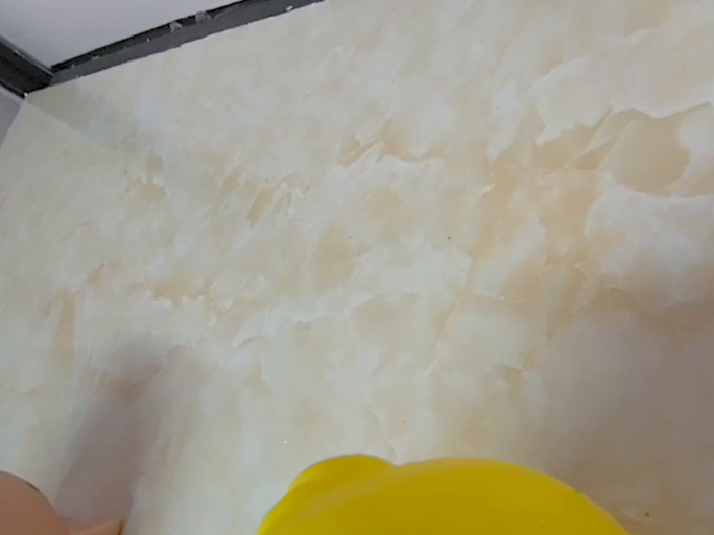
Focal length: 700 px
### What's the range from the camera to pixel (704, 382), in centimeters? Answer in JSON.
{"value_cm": 17.0}

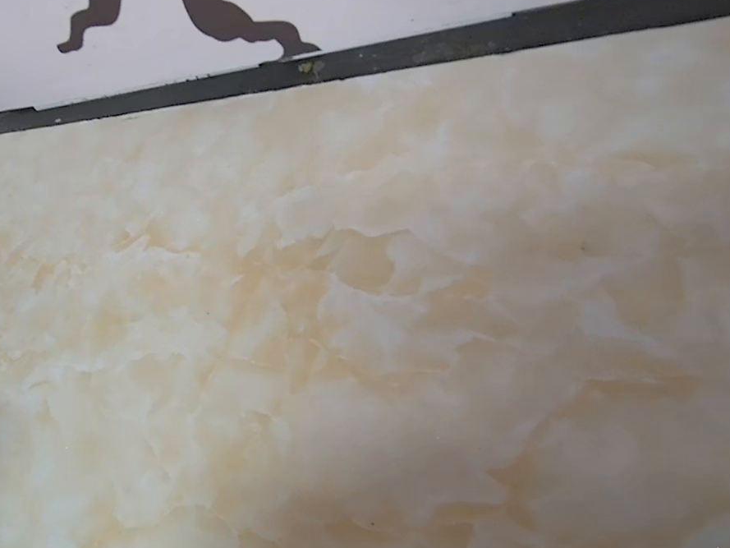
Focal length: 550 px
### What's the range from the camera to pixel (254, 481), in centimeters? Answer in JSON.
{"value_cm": 21.7}

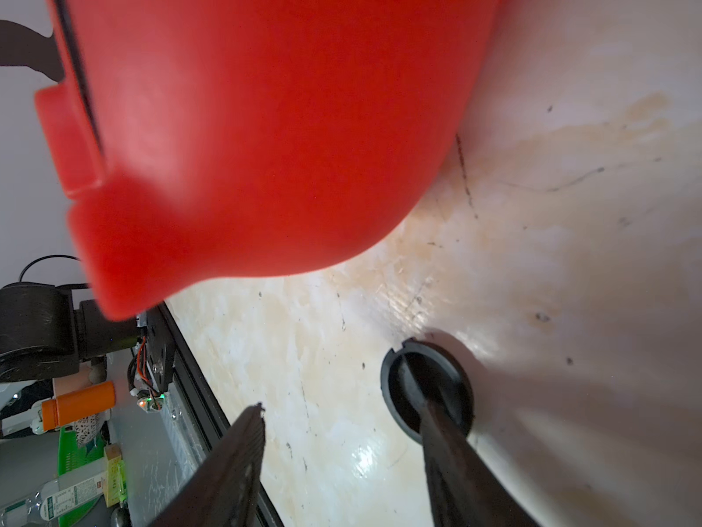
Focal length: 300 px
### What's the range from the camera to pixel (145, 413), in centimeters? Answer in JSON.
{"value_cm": 43.7}

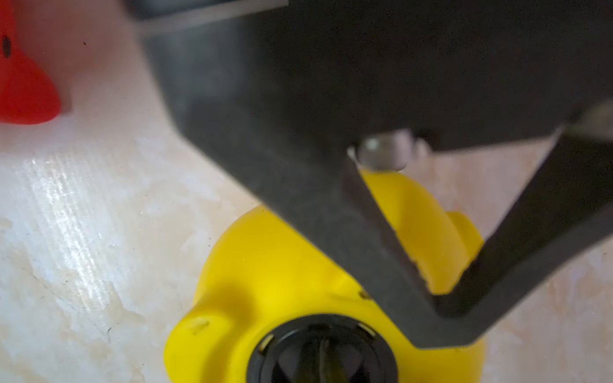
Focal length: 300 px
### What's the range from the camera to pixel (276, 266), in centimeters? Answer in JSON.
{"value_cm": 8.9}

